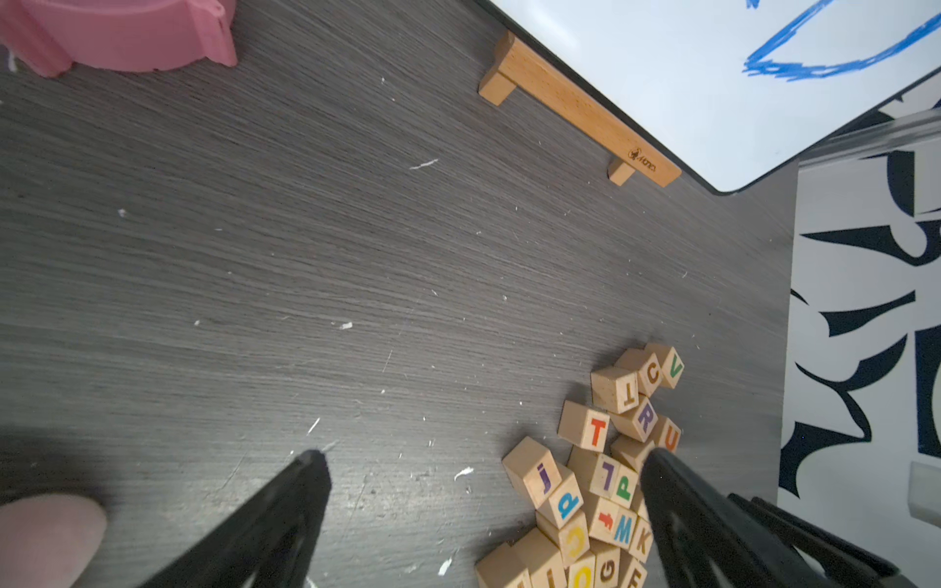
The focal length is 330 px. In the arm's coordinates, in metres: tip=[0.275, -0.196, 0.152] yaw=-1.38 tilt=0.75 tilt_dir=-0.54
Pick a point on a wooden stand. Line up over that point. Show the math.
Wooden stand: pixel (521, 68)
Going straight down, the gripper lands at: (364, 382)
Offset right in the picture ~ 0.083 m
Offset up in the picture ~ 0.192 m
Picture right, in the arm's axes = (cos(yaw), sin(yaw)) = (cos(-1.38), sin(-1.38)) = (0.190, -0.982)
Picture up, in the arm's axes = (-sin(yaw), cos(yaw)) = (0.982, 0.190)
Move = offset right * picture right + offset up * picture up = 0.083 * (0.190, -0.982) + 0.192 * (0.982, 0.190) = (0.204, -0.045) m
New position = tip + move = (0.275, -0.196) + (0.204, -0.045) = (0.479, -0.241) m
Distance to move = sqrt(0.204**2 + (-0.045)**2) = 0.209 m
Lined up to begin with (within 0.02 m)? 0.209 >= 0.02, so no
